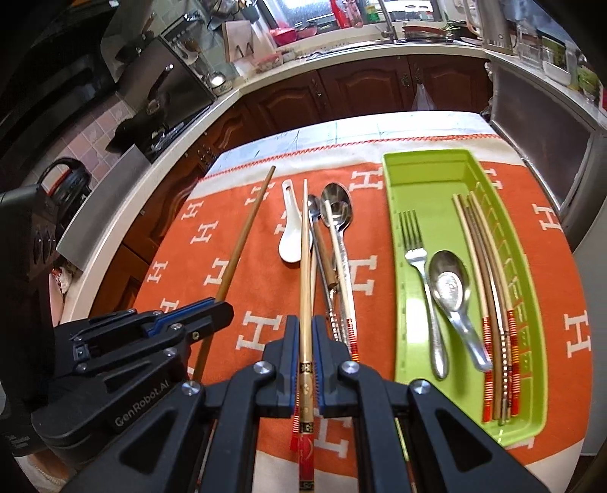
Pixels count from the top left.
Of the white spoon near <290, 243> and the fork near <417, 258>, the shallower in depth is the fork.
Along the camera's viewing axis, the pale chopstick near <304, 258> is 14.5 cm out.
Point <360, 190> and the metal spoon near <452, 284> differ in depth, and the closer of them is the metal spoon near <452, 284>.
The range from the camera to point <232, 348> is 23.0 cm.
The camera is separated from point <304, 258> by 14.5 cm.
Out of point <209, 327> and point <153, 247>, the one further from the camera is point <153, 247>.
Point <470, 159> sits 20.5 cm from the camera.
